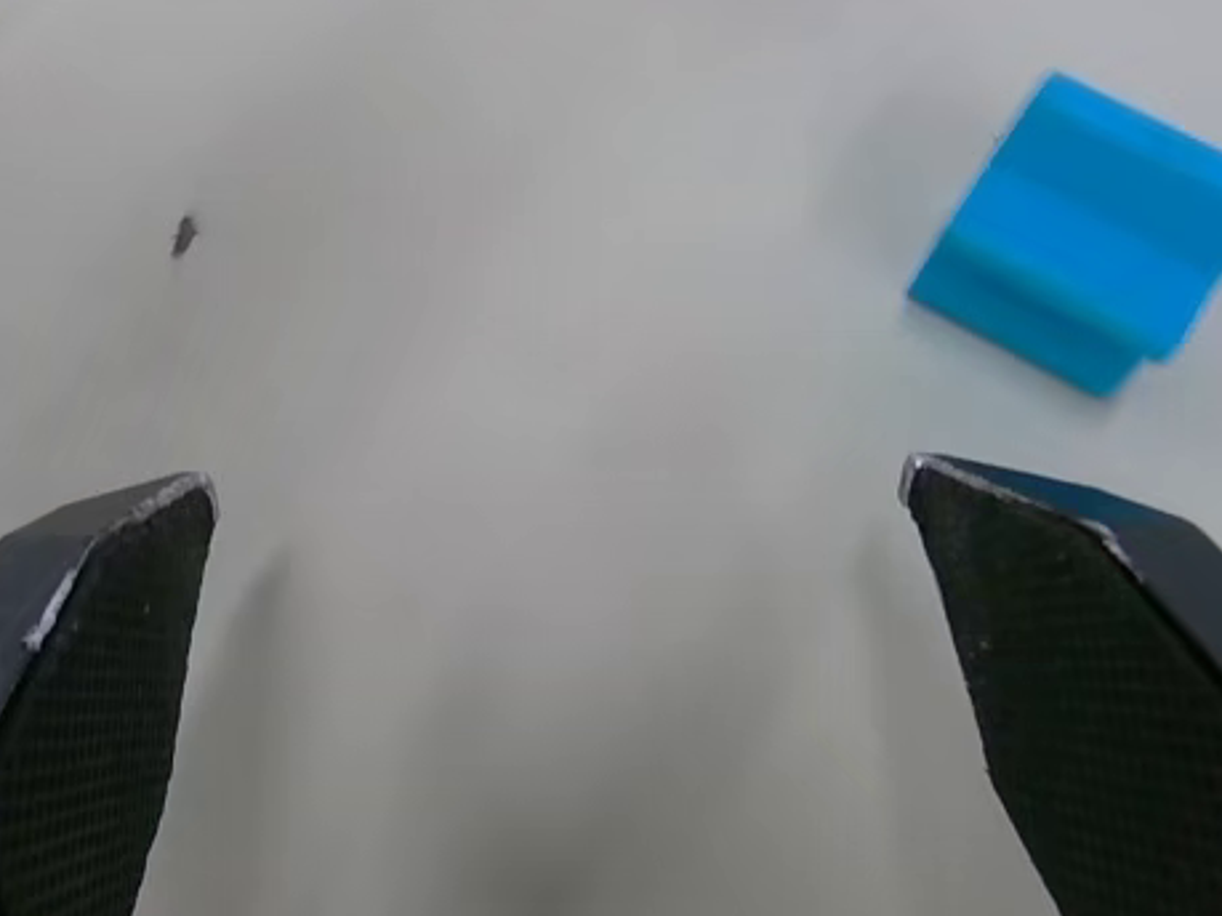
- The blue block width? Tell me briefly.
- The blue block: about 2.9 cm.
